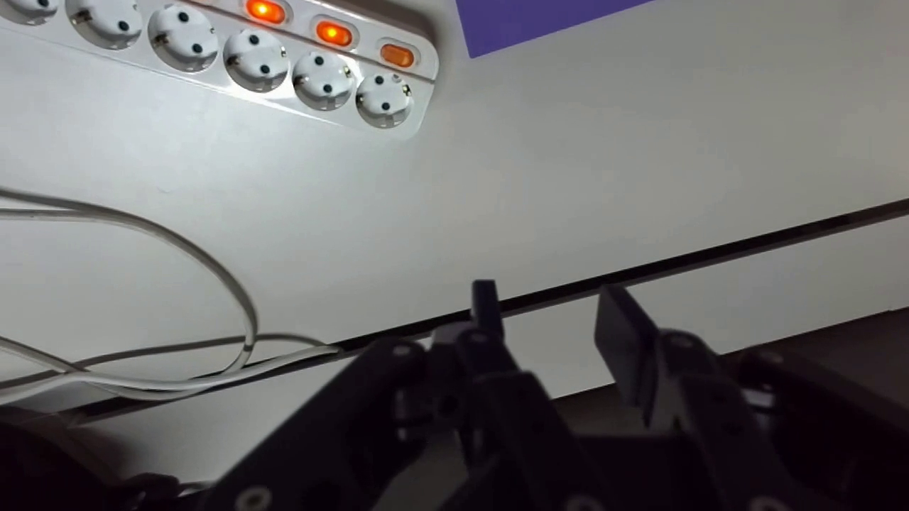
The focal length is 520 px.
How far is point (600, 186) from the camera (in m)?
0.475
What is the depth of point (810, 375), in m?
0.113
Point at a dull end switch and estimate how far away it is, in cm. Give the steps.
Location: (395, 55)
Edges: (381, 48), (414, 62)
Size in the image = √((414 − 381)² + (62 − 48)²) = 36 px
Real size ≈ 2.3 cm
Distance from the camera = focal length × real size ÷ size in the image = 520 × 2.3 ÷ 36 = 33.2 cm
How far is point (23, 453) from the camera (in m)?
0.491
